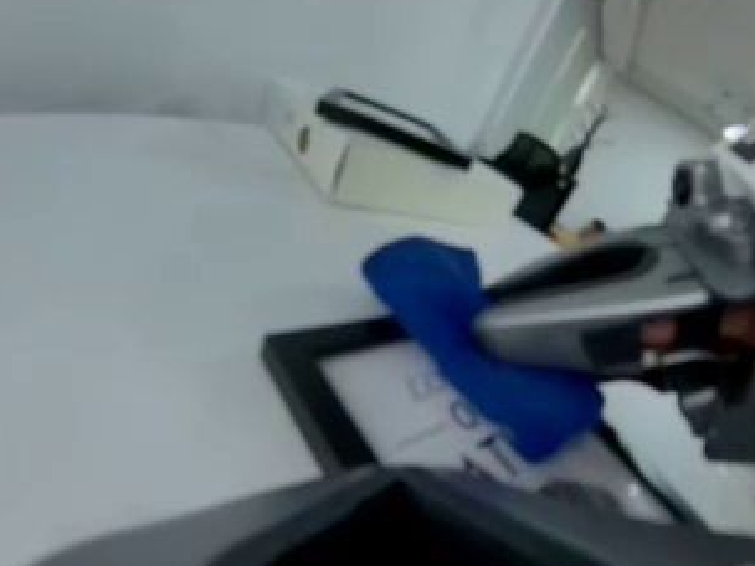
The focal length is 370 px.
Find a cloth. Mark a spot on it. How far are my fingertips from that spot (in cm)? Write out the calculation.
Where the fingertips would meet: pixel (417, 454), depth: about 11.0 cm
Cloth: pixel (453, 323), depth: about 17.9 cm
Ahead = object depth - fingertip depth = 17.9 - 11.0 = 6.9 cm
Right of the fingertips: about 2.2 cm
Down from the fingertips: about -3.3 cm
Straight-line distance = sqrt(ahead^2 + right^2 + down^2) = sqrt(6.9^2 + 2.2^2 + (-3.3)^2) = 8.0 cm
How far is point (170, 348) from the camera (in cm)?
13.8
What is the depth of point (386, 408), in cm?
14.6
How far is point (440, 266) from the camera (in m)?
0.19
